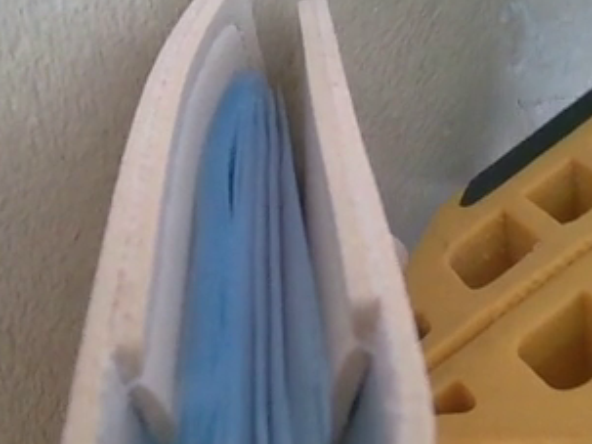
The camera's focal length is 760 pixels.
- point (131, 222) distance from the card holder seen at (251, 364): 15 millimeters
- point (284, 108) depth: 91 millimeters
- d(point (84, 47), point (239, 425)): 42 millimeters
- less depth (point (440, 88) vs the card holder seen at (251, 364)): the card holder seen at (251, 364)
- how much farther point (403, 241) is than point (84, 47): 51 millimeters
